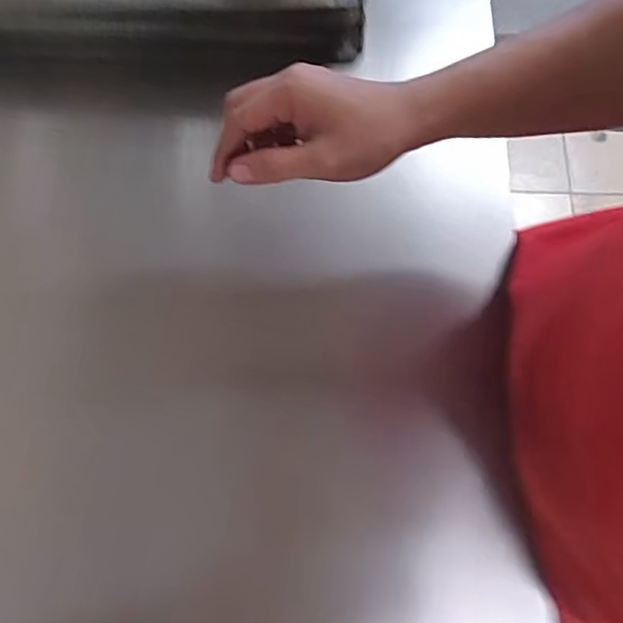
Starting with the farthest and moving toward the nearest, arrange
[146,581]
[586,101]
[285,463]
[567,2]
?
[567,2]
[285,463]
[146,581]
[586,101]

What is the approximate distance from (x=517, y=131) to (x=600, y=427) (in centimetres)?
21.0

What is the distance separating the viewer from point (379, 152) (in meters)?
0.377

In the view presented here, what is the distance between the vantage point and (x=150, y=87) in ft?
2.193

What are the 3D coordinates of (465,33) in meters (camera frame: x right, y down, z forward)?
(0.177, -0.322, 0.676)

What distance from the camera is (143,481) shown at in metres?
0.575

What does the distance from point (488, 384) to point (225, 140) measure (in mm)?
323

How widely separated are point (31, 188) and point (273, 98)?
16.13 inches

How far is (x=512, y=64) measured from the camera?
388 millimetres

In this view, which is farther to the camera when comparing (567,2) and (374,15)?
(567,2)

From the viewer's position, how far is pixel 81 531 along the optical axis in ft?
1.821

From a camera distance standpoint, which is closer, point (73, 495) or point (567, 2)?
point (73, 495)

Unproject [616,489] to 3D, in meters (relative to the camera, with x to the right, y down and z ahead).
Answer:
(0.135, 0.077, 0.293)

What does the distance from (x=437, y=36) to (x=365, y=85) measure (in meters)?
0.353

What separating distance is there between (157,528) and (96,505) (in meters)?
0.060

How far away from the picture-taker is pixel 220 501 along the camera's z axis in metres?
0.588

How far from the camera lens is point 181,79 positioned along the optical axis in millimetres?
657

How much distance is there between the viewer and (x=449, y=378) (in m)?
0.564

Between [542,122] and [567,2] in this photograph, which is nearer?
[542,122]

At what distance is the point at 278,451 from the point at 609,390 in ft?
1.194

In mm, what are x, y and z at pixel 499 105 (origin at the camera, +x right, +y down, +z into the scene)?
(125, -140, 400)

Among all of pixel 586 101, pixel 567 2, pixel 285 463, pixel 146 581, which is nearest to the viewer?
pixel 586 101

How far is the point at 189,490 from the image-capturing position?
1.915 feet
